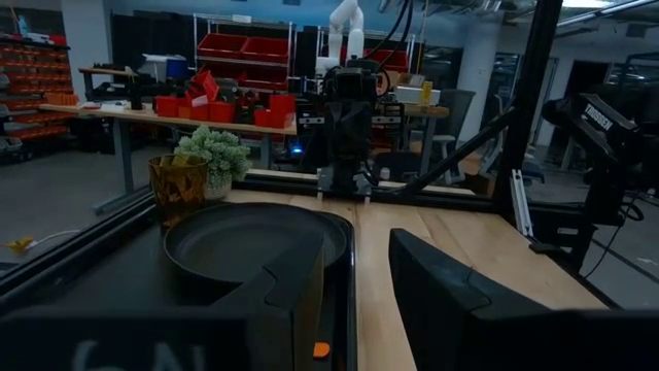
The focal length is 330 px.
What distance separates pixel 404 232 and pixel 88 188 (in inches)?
151.44

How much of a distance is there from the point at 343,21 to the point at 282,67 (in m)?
1.67

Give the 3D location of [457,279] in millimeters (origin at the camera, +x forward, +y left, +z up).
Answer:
(70, -27, -19)

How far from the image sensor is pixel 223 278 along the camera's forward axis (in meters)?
0.43

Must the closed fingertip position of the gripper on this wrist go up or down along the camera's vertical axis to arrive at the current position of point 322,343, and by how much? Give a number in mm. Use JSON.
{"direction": "down", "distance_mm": 142}

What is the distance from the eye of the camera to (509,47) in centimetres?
483.7

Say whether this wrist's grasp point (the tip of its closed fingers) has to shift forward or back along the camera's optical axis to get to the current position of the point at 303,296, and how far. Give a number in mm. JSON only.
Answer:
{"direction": "back", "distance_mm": 45}

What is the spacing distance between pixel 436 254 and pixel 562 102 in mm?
1010

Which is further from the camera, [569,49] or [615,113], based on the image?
[569,49]

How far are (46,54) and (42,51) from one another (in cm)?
6.3

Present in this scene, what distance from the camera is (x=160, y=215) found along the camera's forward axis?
56.6cm

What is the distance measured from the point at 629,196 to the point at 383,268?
0.63 m

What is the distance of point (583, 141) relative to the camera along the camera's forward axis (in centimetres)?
78.8

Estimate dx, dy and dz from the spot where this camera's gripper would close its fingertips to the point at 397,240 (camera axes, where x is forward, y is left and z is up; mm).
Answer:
(-13, -9, 4)

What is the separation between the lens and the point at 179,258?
1.530 feet

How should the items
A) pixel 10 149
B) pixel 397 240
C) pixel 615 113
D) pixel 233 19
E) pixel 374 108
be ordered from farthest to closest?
1. pixel 233 19
2. pixel 10 149
3. pixel 615 113
4. pixel 374 108
5. pixel 397 240

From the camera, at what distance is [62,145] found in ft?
13.55

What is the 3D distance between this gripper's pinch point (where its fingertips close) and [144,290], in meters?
0.40

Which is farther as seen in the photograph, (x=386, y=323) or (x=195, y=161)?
(x=195, y=161)

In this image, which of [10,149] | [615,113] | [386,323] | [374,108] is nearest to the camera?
[386,323]

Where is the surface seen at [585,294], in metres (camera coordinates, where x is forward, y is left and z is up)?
(0.485, -0.372, -0.155)

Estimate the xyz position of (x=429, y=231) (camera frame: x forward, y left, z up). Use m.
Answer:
(0.655, -0.192, -0.083)

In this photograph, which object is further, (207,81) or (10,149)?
(10,149)

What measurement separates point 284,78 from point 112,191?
2.10 m

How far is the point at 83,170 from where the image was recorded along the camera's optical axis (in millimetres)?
3622

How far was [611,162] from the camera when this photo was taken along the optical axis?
0.71 meters

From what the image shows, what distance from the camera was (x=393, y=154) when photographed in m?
2.58
